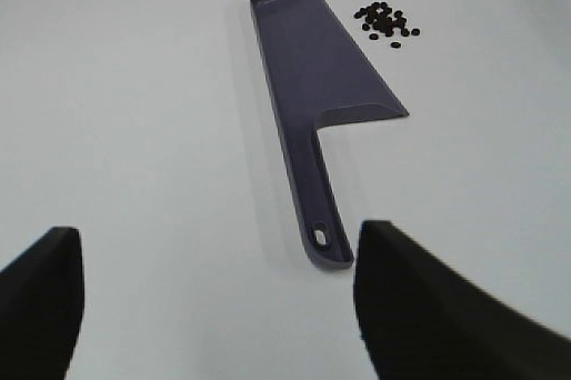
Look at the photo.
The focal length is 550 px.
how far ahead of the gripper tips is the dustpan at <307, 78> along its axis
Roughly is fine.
I'd say 40 cm.
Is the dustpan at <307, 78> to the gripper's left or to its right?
Right!
